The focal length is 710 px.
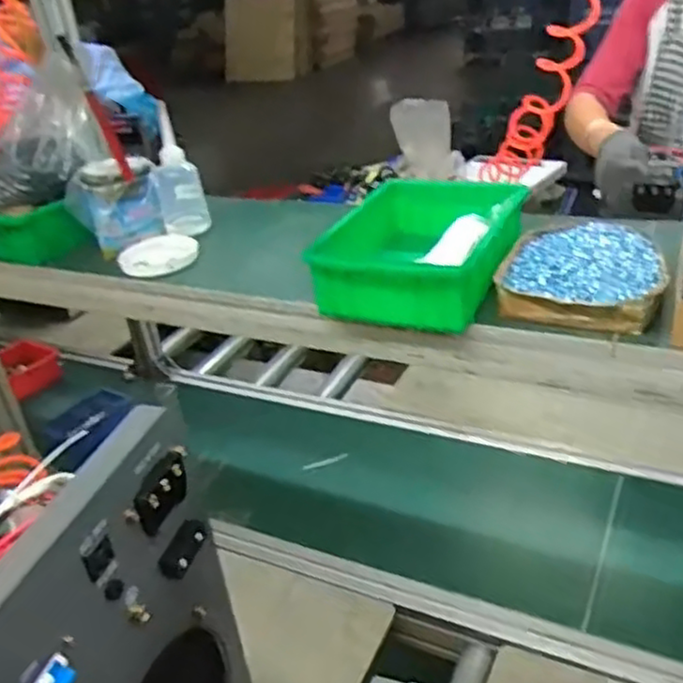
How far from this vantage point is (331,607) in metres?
0.881

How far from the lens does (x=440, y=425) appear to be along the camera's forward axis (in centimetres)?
131.5

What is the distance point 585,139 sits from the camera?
135.1cm

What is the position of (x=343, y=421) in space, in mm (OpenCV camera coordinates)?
(5, 160, 1421)

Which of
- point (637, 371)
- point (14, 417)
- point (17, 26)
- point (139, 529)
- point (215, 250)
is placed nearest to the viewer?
point (139, 529)

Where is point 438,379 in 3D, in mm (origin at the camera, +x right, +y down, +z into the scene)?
(177, 69, 1297)

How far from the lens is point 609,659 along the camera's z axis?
833mm

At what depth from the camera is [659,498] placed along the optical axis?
40.50 inches

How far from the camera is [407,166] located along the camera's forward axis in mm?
2175

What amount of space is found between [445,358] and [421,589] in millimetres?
420

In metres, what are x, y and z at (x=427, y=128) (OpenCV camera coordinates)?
(0.251, -0.625, 2.083)

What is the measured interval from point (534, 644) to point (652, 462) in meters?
0.449

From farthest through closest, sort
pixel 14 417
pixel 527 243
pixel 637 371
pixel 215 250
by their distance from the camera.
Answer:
pixel 14 417 > pixel 215 250 > pixel 527 243 > pixel 637 371

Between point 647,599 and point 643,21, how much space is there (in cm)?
108.8

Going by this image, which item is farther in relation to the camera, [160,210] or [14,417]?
[14,417]

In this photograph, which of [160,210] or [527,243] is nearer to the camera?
[527,243]

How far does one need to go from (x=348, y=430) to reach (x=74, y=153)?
74.4 centimetres

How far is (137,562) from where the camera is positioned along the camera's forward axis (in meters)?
0.560

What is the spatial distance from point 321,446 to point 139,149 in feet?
3.010

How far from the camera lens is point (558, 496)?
118.5 centimetres

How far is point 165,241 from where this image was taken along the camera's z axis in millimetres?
996

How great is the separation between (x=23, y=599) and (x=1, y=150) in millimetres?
685

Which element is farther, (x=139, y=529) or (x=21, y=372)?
(x=21, y=372)
